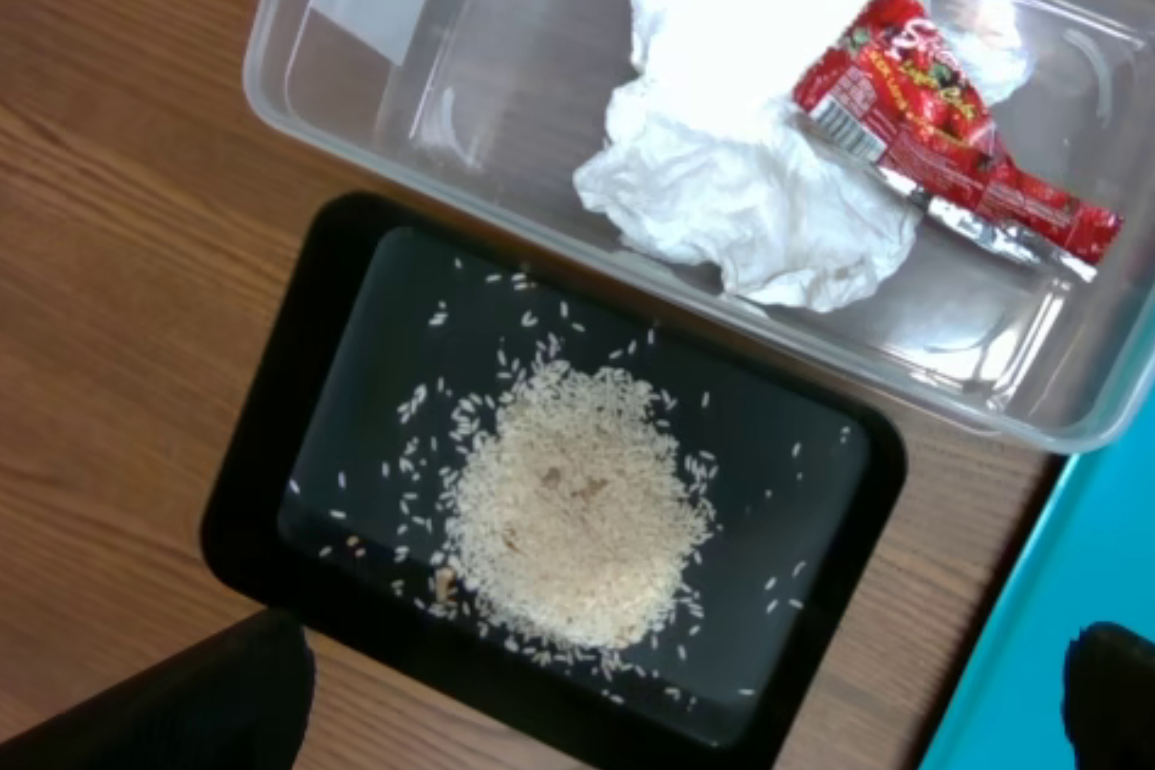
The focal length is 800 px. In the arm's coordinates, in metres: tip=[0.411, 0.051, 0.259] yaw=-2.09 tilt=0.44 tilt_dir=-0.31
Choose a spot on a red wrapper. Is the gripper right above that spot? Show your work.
Red wrapper: at (888, 93)
Spot straight below the gripper: (747, 437)
Error right in the picture ≈ 0.055 m
Error up in the picture ≈ 0.141 m
Picture right, in the arm's axes = (cos(yaw), sin(yaw)) = (cos(-2.09), sin(-2.09)) = (-0.496, -0.868)
Picture up, in the arm's axes = (-sin(yaw), cos(yaw)) = (0.868, -0.496)
Move = error right × picture right + error up × picture up = 0.055 × (-0.496, -0.868) + 0.141 × (0.868, -0.496) = (0.095, -0.118) m
Target = tip + move = (0.411, 0.051) + (0.095, -0.118) = (0.506, -0.067) m
Length of the move = √(0.095² + (-0.118)²) = 0.151 m
Lined up (within 0.02 m)? 0.151 ≥ 0.02, so no
